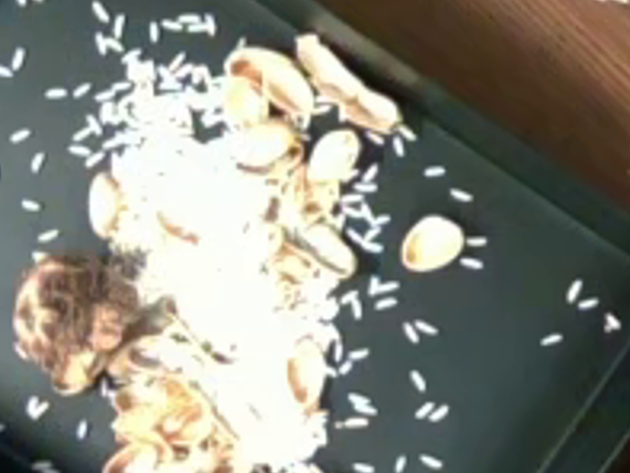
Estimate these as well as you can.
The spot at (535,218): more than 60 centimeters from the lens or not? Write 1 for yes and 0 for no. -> 0
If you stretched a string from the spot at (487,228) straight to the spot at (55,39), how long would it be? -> around 15.0 centimeters
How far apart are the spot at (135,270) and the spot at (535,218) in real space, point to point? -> around 12.9 centimeters
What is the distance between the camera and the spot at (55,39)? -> around 36.4 centimeters
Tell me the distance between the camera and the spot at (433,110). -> around 32.8 centimeters
